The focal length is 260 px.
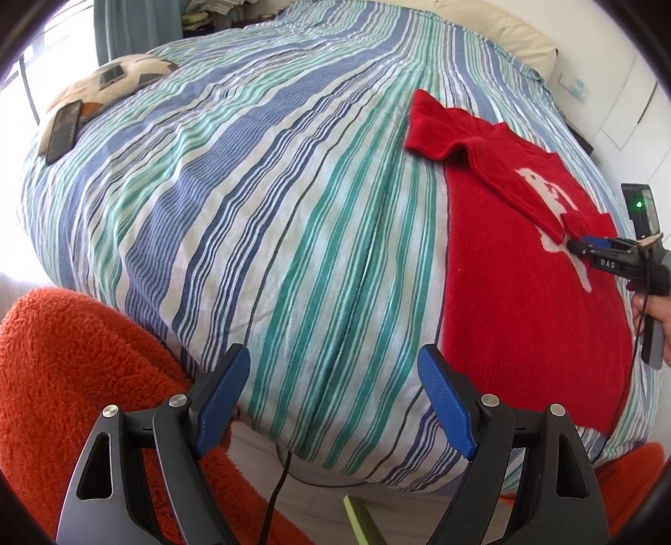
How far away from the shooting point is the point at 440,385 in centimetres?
8.7

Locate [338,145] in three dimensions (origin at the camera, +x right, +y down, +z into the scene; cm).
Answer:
(0.7, -13.6, 24.0)

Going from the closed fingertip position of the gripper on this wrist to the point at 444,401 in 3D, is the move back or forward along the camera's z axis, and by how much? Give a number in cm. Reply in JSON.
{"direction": "back", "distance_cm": 5.0}

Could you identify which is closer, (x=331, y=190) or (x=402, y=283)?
(x=402, y=283)

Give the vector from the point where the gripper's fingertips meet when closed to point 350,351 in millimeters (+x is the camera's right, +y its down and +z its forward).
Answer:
(12, 12, 31)

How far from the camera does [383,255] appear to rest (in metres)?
0.183

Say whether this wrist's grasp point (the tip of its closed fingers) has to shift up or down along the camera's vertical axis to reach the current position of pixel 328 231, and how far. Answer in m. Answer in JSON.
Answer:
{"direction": "up", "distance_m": 0.069}

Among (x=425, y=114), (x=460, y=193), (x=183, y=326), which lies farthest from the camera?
(x=425, y=114)

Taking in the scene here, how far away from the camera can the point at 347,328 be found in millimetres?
165

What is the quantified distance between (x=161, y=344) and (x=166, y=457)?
0.520 feet

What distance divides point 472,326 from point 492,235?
0.311 ft

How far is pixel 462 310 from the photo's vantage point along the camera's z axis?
0.164m

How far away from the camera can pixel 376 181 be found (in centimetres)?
21.9

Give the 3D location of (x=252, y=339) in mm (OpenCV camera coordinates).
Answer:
(-53, 41, 163)

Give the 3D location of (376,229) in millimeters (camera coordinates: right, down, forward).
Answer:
(34, -37, 193)

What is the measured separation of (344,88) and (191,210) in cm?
31.2

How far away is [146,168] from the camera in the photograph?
206 millimetres

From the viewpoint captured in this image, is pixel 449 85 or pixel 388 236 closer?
pixel 388 236

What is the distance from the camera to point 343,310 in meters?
0.167

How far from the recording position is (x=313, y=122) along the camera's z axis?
0.852ft

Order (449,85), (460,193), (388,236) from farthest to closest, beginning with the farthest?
(449,85) → (460,193) → (388,236)

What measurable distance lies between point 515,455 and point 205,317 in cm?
28.3

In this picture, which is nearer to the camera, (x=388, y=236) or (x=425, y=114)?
(x=388, y=236)

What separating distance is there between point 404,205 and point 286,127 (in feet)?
0.520

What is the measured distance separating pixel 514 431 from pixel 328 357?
4.87 inches

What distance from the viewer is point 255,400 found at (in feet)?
0.543

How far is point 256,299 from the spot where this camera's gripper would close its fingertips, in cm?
6.4
